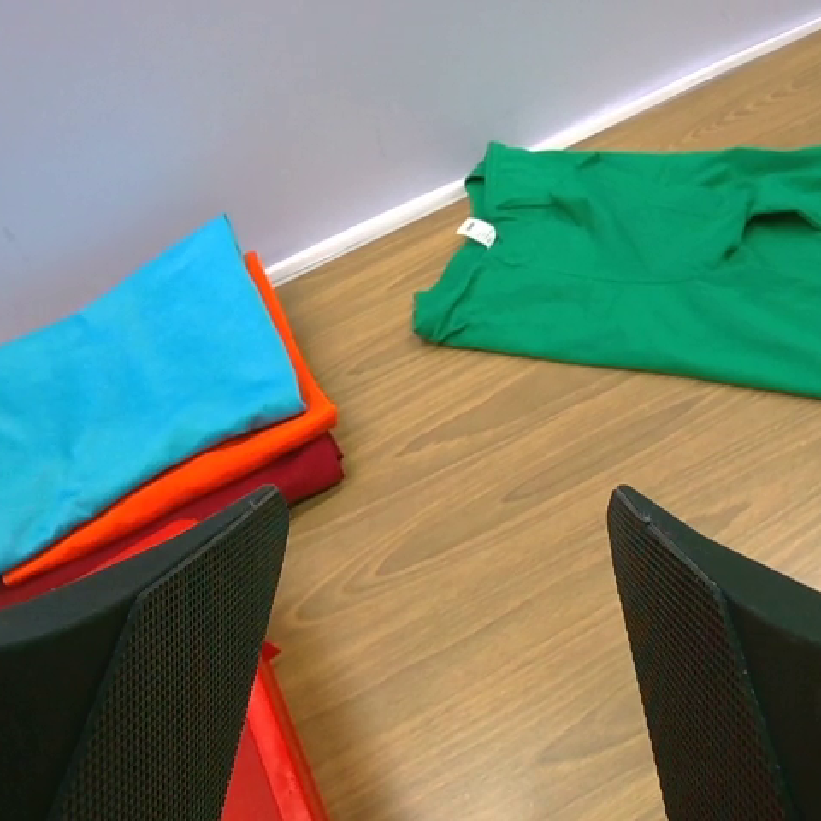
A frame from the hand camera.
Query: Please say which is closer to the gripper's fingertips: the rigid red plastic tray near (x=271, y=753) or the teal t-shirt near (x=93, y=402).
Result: the rigid red plastic tray
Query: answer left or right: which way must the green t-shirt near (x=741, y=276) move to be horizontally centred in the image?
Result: left
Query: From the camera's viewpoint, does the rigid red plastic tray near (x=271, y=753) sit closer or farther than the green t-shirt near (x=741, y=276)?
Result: closer
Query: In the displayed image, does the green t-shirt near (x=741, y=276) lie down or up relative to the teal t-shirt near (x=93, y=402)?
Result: up
